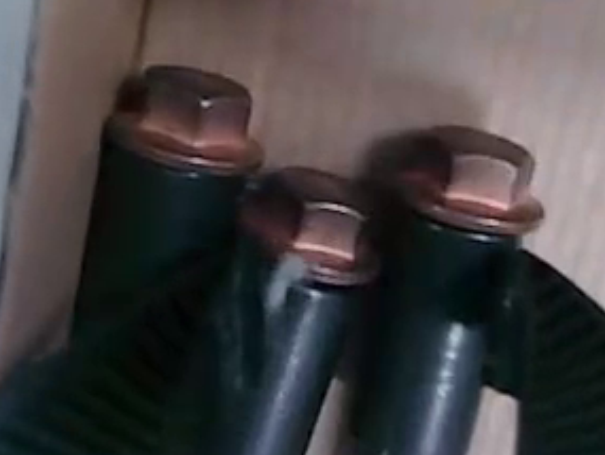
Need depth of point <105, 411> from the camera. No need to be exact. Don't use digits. Ten centimetres.
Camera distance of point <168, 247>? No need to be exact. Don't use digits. Eleven centimetres.
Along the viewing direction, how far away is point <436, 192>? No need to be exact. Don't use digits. Eleven centimetres.
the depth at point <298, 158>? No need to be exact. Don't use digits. Twelve centimetres.
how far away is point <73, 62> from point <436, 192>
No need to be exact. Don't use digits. Four centimetres.
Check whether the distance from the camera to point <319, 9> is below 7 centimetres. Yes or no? No.
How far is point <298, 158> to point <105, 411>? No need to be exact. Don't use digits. Four centimetres.
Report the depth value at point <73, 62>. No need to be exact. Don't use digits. Ten centimetres.
